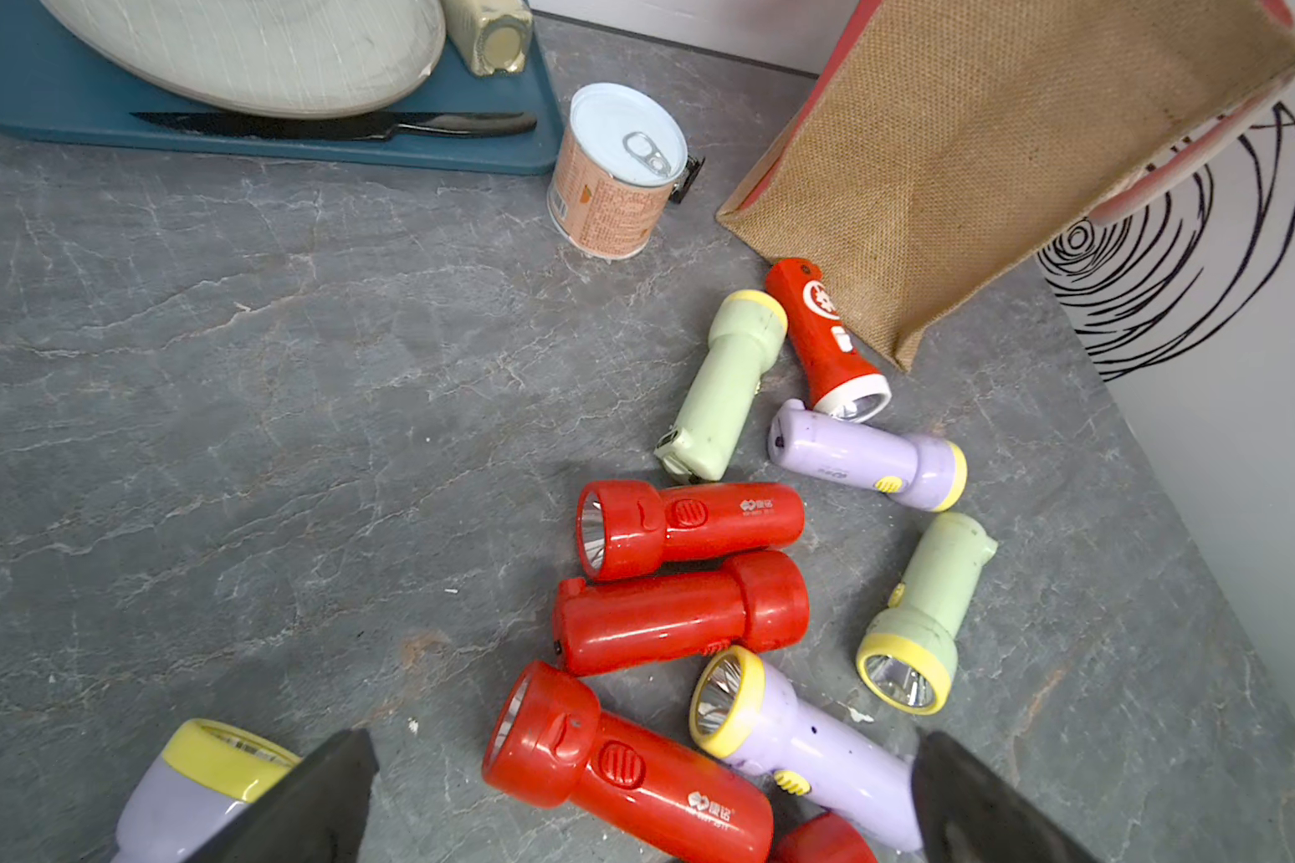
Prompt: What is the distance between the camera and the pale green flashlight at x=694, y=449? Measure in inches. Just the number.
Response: 11.7

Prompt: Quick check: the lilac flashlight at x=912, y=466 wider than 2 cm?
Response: yes

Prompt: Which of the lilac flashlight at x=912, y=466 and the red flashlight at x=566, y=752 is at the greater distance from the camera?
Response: lilac flashlight

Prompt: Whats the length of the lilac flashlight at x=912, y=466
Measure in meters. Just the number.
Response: 0.126

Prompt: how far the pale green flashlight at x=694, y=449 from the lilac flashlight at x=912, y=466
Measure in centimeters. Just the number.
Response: 14.7

